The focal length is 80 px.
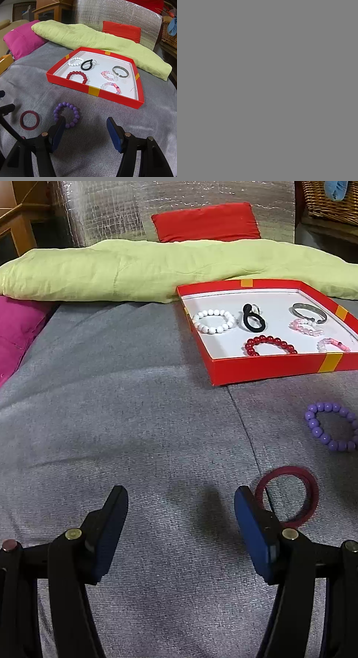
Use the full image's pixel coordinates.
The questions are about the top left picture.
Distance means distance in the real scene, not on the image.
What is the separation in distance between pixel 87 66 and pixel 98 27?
803mm

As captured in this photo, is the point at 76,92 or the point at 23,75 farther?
the point at 23,75

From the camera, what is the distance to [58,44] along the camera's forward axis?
16.01 inches

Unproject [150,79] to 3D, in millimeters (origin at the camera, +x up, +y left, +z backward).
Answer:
(48, -288, -308)

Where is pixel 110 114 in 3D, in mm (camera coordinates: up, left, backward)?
(-54, -48, -170)

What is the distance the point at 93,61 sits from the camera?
31.8cm

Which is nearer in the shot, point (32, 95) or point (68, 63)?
point (32, 95)

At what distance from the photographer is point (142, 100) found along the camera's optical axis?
0.17 metres

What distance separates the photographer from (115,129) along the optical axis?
0.08 meters

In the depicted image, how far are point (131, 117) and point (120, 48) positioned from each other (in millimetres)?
335

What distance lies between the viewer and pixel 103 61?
0.33 meters

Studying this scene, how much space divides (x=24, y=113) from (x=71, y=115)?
11.3 centimetres

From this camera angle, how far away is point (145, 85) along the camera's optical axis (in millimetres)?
263

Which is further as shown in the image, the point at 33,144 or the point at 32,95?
the point at 32,95

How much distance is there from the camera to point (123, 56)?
0.35m

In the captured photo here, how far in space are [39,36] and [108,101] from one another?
22.12 inches

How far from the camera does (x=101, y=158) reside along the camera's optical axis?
10.6 cm
